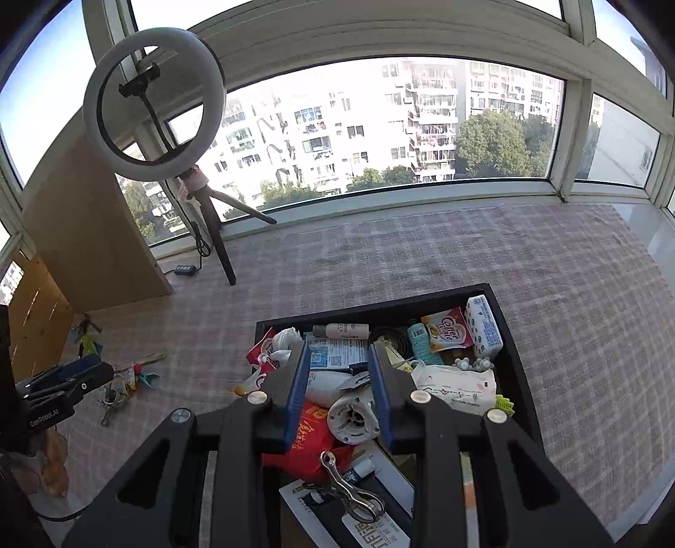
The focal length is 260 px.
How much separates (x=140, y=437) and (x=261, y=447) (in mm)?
440

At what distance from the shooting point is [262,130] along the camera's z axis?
1.340 ft

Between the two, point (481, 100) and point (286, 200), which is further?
point (286, 200)

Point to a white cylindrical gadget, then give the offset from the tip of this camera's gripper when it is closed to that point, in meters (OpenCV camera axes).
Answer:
[352,415], offset (0.013, 0.095, 0.102)

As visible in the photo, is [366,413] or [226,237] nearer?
[366,413]

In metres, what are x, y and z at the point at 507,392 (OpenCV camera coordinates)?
(0.204, 0.134, 0.244)

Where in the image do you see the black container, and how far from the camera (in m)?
[512, 350], 0.246 m

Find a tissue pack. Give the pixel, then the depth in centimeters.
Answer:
(484, 324), 26.6 centimeters

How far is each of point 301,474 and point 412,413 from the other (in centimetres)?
18.2

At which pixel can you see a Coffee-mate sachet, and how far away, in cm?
(446,334), 30.7 cm

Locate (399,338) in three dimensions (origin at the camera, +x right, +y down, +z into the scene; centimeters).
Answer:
(8.0, 7.6, 32.9)

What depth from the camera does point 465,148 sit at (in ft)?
1.45

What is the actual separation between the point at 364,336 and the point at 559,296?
33.4 centimetres

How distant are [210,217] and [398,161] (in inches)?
14.64

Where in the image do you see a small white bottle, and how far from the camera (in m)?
[341,331], 0.319 m

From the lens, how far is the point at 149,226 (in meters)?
0.54

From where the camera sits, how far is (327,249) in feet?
1.54

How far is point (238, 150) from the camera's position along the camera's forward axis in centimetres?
43.3

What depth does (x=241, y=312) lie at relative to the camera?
414mm

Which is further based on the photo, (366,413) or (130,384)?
(130,384)

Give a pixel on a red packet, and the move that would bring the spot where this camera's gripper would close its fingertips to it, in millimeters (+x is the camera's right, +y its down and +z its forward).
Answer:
[310,439], offset (-28, 115, 86)

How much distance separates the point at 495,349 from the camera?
9.74 inches

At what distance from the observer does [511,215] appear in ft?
1.45
